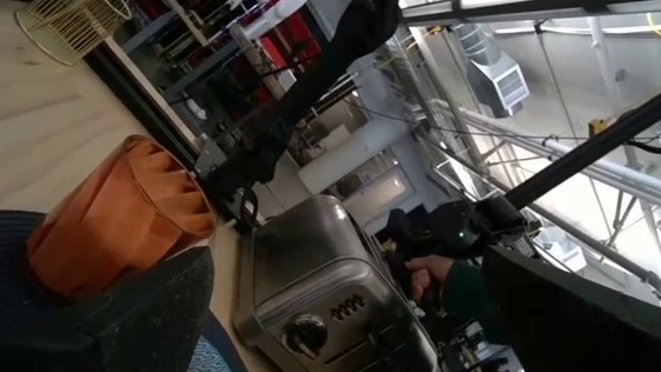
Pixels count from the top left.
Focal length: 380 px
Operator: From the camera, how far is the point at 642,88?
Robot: Roughly 282.0 cm.
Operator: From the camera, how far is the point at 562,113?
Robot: Roughly 374.3 cm.
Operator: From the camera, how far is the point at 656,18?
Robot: Roughly 237.3 cm.
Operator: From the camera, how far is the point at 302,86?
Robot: Roughly 62.2 cm.
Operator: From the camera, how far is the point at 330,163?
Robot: Roughly 477.8 cm.
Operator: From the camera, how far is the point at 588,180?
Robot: Roughly 381.0 cm.
